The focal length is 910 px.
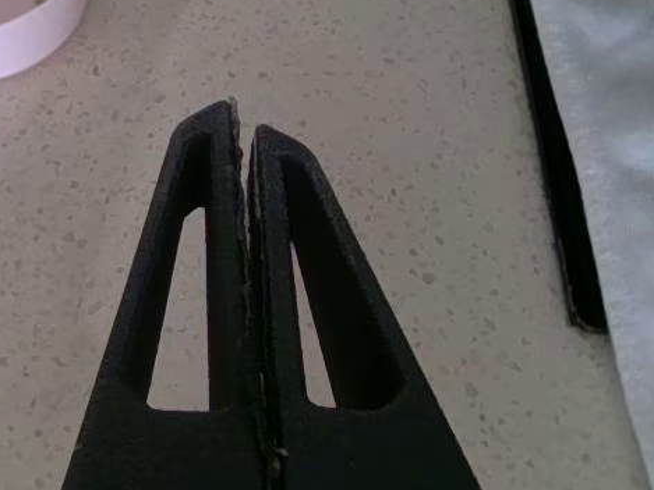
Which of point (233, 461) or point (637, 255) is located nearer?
point (233, 461)

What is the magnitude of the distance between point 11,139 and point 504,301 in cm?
19.3

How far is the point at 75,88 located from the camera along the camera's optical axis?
1.165 feet

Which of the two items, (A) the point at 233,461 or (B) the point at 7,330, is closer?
(A) the point at 233,461

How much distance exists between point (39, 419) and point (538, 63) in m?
0.243

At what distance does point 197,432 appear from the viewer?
3.27 inches

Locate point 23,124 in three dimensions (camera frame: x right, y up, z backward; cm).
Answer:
(-12.0, 4.7, -34.4)

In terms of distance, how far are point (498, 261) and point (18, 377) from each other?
0.176 metres

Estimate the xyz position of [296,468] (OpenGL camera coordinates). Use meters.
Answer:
(-0.003, -0.019, -0.081)

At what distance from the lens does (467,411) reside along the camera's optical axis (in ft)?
1.049

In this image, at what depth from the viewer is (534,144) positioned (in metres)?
0.374

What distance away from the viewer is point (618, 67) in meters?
0.384

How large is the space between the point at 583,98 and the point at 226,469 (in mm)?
323

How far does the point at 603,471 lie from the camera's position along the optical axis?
0.317 metres

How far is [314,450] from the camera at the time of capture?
8.3 cm

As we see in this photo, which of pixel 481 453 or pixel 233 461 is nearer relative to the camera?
pixel 233 461

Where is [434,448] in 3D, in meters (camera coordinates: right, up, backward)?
(0.009, -0.018, -0.086)

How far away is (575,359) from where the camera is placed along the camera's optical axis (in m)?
0.333

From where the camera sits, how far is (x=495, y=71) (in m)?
0.388

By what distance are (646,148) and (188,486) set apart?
322 mm

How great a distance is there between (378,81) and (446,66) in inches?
1.18
